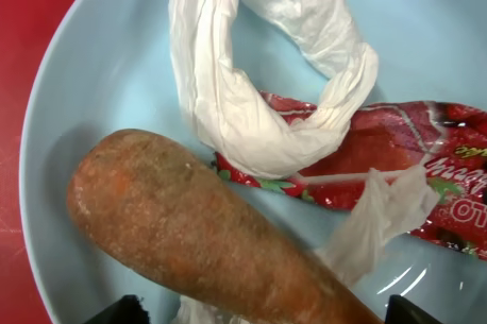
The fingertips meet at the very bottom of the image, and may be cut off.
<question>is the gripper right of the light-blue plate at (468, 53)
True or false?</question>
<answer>false</answer>
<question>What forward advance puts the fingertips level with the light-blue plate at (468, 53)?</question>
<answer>In the gripper's forward direction, the gap from the tips to the light-blue plate at (468, 53) measures 7.0 cm.</answer>
